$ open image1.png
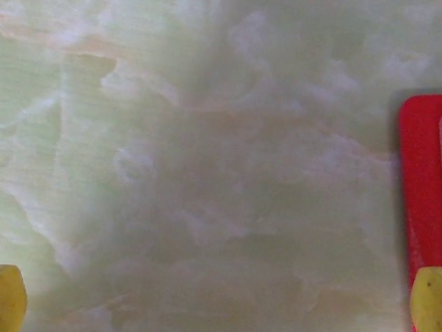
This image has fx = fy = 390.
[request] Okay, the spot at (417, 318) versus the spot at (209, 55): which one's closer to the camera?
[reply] The spot at (417, 318)
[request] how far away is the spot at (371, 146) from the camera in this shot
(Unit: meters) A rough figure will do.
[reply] Around 0.12 metres
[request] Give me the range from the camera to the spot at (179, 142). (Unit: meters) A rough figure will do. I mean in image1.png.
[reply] Around 0.12 metres
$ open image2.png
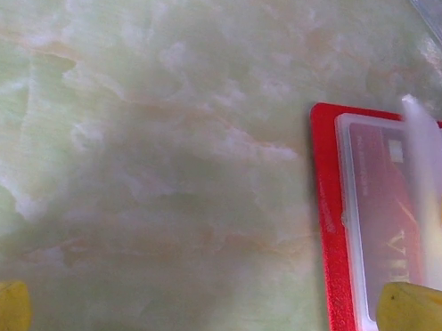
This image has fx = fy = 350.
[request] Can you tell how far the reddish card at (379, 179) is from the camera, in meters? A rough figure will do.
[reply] Around 0.16 metres
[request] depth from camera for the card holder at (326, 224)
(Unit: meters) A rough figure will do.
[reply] Around 0.15 metres
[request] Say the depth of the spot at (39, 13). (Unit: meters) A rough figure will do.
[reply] Around 0.14 metres
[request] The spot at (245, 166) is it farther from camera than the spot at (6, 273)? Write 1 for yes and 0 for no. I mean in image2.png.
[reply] 1
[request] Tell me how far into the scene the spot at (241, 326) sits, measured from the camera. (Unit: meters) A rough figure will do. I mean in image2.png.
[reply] Around 0.14 metres
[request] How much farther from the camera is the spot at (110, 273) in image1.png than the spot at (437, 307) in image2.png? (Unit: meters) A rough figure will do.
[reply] 0.04 metres
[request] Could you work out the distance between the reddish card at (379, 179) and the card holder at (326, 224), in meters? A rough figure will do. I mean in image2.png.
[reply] Around 0.03 metres
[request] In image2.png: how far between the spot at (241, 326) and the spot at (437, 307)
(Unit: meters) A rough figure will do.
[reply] Around 0.08 metres
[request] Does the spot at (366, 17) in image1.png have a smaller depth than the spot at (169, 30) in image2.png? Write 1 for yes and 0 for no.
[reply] 1
